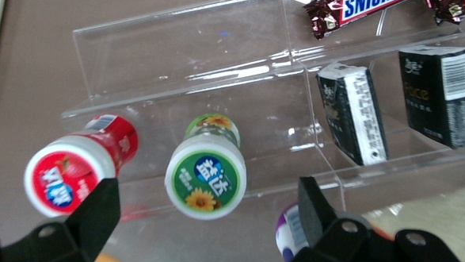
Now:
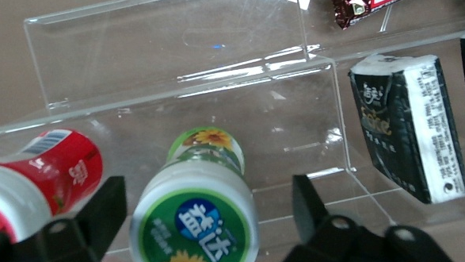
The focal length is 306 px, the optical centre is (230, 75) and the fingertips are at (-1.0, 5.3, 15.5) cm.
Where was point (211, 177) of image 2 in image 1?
[216, 144]
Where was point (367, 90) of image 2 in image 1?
[326, 89]
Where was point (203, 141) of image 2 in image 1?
[211, 123]
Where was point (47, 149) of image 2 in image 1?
[105, 127]
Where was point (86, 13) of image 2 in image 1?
[118, 26]
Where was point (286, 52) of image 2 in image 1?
[275, 57]
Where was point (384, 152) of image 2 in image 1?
[336, 132]
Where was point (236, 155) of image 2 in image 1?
[233, 133]
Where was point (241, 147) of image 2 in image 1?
[237, 127]
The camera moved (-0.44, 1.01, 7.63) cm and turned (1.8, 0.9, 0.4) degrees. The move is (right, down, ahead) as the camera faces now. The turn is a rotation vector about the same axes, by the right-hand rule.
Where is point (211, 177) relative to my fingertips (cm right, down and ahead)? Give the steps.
In image 1: (216, 144)
Lens distortion: small
Corrected for the turn = (216, 144) rotated by (-1.8, -0.9, -0.4) degrees = (212, 154)
Shift in y = 154 - 177 = -23 px
Pixels from centre = 154 - 75 = 79 px
Depth = (focal length * move down - pixels from centre * move ahead) / shift = (306 * 1.01 - 79 * 7.63) / (-23) = (309.06 - 602.77) / (-23) = -293.71 / (-23) = 12.8 cm
Right of the camera = (x - centre x) * depth / focal length = (211 - 230) * 12.8 / 306 = -0.8 cm
Down from the camera = (y - centre y) * depth / focal length = (177 - 75) * 12.8 / 306 = 4.3 cm
Offset = (right, down, depth) - fingertips = (-0.8, 4.3, 12.8) - (-1.0, 5.3, 15.5) = (0.2, -1.0, -2.7) cm
Is that point where the fingertips would close? maybe
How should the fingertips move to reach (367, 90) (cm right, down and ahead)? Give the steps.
In image 1: (326, 89)
Lens distortion: small
Corrected for the turn = (326, 89) rotated by (-1.8, -0.9, -0.4) degrees = (321, 98)
Shift in x = 321 - 367 = -46 px
Pixels from centre = 321 - 230 = 91 px
Depth = (focal length * move right - pixels from centre * move ahead) / shift = (306 * (-0.44) - 91 * 7.63) / (-46) = (-134.64 - 694.33) / (-46) = -828.97 / (-46) = 18.0 cm
Right of the camera = (x - centre x) * depth / focal length = (367 - 230) * 18.0 / 306 = 8.1 cm
Down from the camera = (y - centre y) * depth / focal length = (90 - 75) * 18.0 / 306 = 0.9 cm
Offset = (right, down, depth) - fingertips = (8.1, 0.9, 18.0) - (-1.0, 5.3, 15.5) = (9.1, -4.4, 2.5) cm
Is that point where the fingertips would close? no
